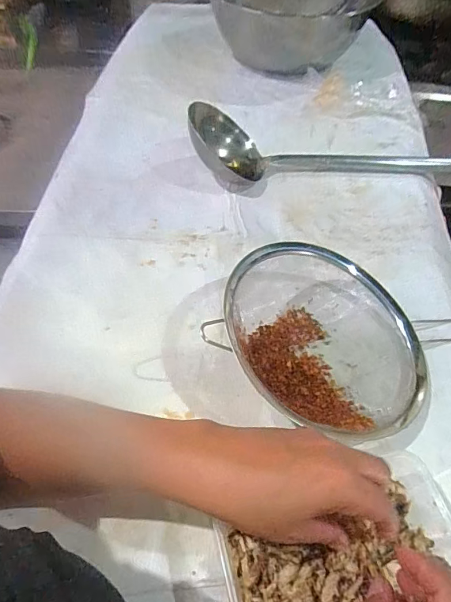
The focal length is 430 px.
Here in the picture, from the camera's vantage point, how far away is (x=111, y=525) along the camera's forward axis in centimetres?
33.7

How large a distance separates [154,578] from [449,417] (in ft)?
1.001

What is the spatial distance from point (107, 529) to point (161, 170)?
0.503 meters

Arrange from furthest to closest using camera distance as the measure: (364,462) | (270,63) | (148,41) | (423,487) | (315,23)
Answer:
1. (148,41)
2. (270,63)
3. (315,23)
4. (423,487)
5. (364,462)

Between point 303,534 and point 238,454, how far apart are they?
65 mm

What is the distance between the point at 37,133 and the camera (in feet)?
2.945

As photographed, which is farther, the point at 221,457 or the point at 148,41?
the point at 148,41

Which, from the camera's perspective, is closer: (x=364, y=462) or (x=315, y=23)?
(x=364, y=462)

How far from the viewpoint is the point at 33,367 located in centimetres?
43.6

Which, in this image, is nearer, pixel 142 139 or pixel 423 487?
pixel 423 487

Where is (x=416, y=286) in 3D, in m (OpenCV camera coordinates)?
(0.236, -0.015, 0.530)

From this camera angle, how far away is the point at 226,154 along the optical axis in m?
0.644

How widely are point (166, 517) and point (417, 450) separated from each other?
0.234 m

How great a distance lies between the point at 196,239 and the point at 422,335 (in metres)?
0.294

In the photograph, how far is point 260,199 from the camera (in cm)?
62.2

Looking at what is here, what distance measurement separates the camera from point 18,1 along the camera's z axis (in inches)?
54.64

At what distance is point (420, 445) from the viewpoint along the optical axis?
0.383 m

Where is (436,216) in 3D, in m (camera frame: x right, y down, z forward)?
(0.305, -0.117, 0.630)

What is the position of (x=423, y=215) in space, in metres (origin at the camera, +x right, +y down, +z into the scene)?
(0.283, -0.118, 0.624)

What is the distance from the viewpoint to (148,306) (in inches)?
19.33

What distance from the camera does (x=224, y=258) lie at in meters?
0.540

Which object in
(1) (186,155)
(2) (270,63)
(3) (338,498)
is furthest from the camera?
(2) (270,63)

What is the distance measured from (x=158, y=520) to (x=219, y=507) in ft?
0.418
